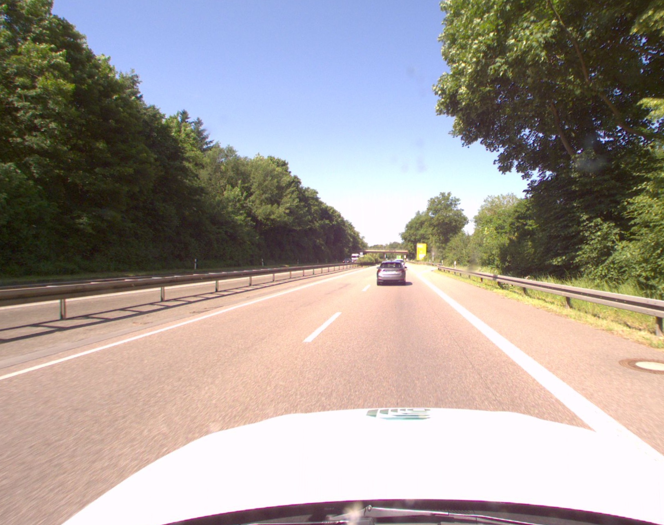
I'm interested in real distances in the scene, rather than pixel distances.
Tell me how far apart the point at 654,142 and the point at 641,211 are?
166cm

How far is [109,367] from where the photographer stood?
252 inches

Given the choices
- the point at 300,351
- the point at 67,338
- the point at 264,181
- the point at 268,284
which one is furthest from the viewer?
the point at 264,181

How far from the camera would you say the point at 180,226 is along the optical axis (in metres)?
48.3

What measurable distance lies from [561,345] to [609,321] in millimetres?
2703

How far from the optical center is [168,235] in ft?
139

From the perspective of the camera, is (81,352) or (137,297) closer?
(81,352)

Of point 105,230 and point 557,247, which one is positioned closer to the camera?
point 557,247

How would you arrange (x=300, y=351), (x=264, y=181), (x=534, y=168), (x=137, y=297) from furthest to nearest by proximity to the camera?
(x=264, y=181), (x=534, y=168), (x=137, y=297), (x=300, y=351)

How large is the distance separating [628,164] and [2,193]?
32.4 m

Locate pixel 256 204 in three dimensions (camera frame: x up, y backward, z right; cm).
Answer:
(959, -6910, -1208)

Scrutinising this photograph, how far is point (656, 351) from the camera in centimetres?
559

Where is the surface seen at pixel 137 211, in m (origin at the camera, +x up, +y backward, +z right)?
(4.73, -39.87, -17.50)

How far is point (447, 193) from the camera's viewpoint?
67.3 m

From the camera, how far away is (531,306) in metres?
11.7

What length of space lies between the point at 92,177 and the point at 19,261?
24.9 feet

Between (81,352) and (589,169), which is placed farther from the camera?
(589,169)

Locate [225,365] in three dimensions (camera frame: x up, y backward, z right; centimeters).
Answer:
(-151, -628, -153)

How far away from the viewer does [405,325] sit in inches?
361

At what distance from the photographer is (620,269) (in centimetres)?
1100

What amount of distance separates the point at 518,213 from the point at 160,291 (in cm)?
5689

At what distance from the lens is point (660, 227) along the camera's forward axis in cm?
811

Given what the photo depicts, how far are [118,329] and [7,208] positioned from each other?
21.4 m
